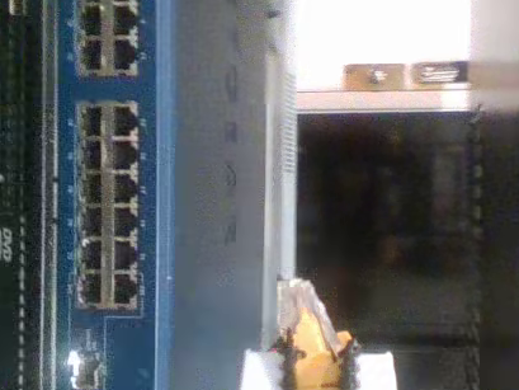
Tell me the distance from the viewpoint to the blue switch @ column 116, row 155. around 33.3 cm
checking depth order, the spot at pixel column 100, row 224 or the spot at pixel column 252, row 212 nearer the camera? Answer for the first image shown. the spot at pixel column 100, row 224
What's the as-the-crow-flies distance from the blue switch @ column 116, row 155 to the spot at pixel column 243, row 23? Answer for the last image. around 16.8 cm
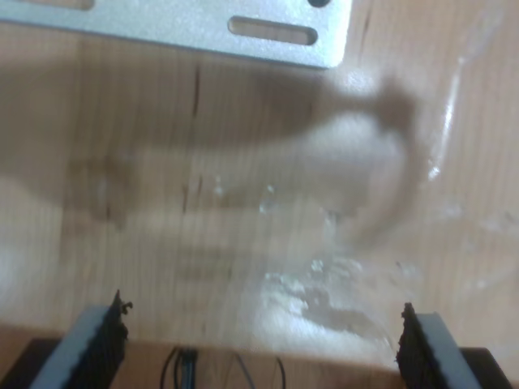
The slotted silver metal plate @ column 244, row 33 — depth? around 17.8 cm
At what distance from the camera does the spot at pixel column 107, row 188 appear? around 18.7 cm
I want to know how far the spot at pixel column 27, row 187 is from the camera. around 18.5 cm
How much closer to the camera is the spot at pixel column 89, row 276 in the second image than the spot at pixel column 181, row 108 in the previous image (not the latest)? 16.0 cm
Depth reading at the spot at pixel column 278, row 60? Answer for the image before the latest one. around 80.2 cm
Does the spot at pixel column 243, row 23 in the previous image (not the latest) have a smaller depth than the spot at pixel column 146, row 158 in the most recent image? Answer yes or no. no
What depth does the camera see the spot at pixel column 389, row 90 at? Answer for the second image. around 18.6 cm
